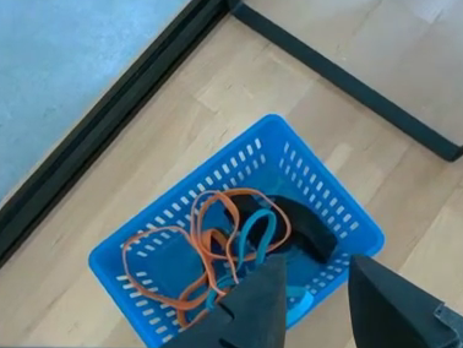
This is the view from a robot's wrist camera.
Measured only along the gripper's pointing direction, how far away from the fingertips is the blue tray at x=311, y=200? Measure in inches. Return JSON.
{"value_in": 6.9}
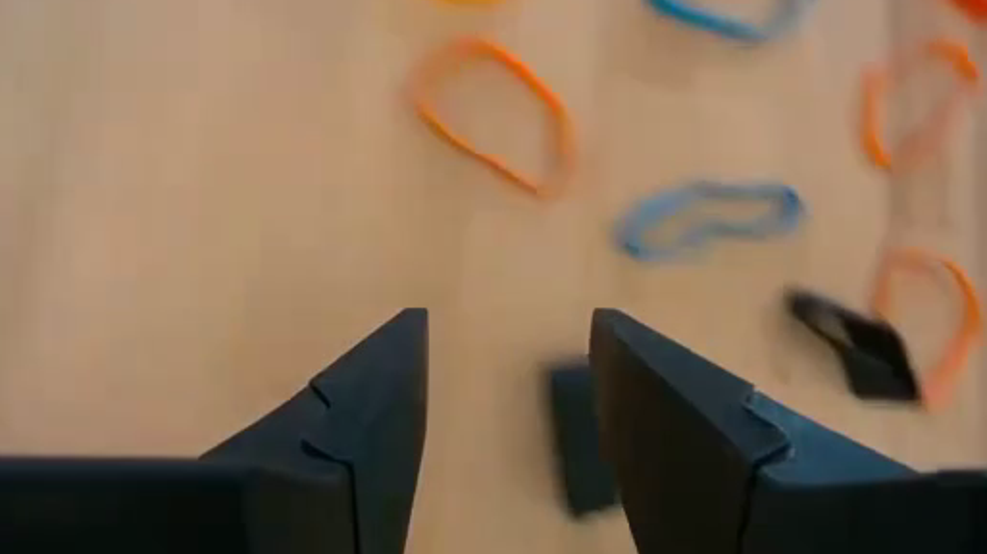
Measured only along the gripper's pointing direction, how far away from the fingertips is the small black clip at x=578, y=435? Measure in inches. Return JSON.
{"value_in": 3.4}
